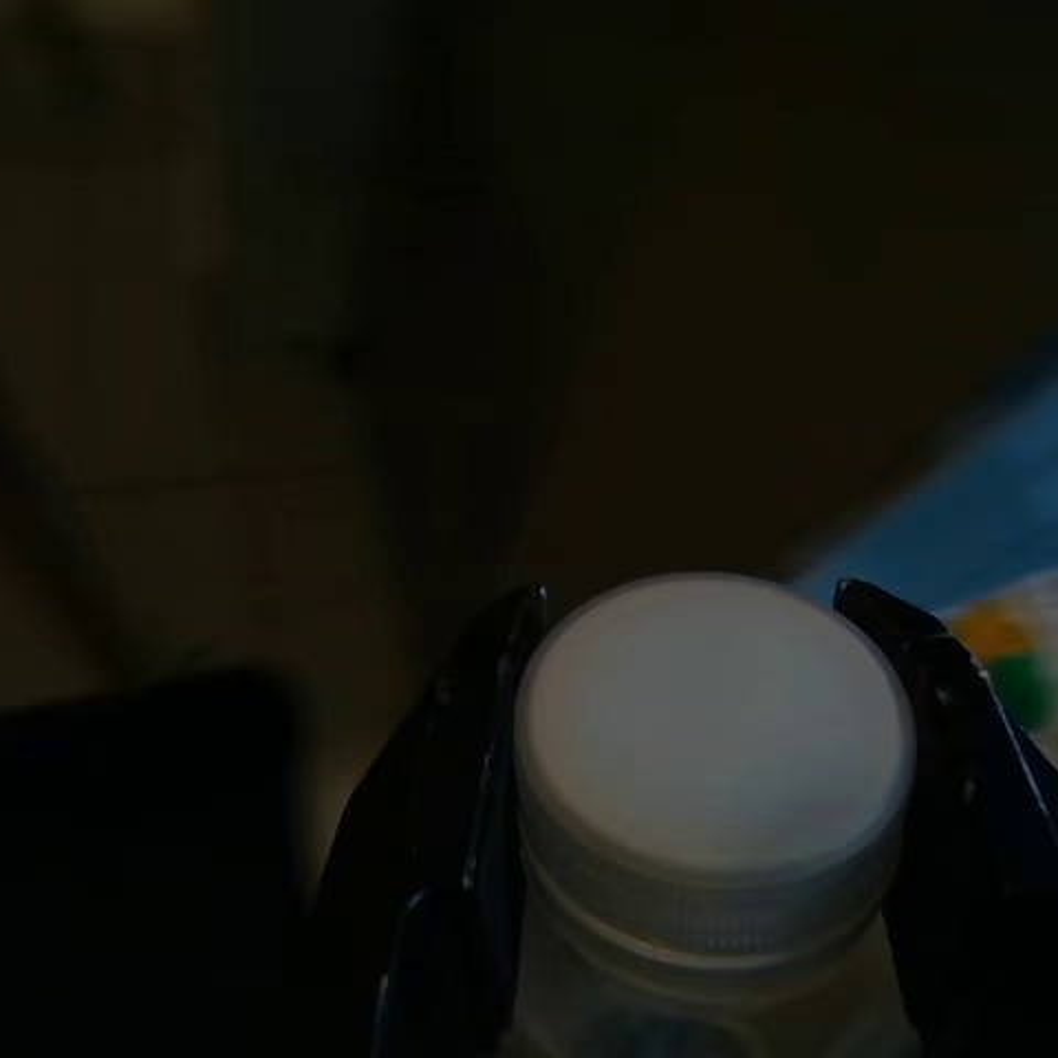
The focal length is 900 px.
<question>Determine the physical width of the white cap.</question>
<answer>1.3 in</answer>
